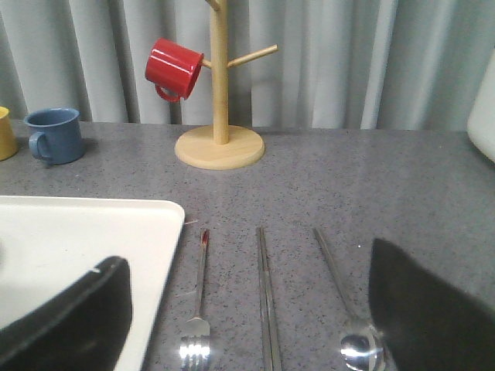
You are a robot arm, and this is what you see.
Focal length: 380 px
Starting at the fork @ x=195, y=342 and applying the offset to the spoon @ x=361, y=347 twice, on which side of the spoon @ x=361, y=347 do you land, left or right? right
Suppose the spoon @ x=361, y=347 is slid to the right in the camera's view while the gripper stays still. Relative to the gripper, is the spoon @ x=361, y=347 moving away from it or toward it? away from it
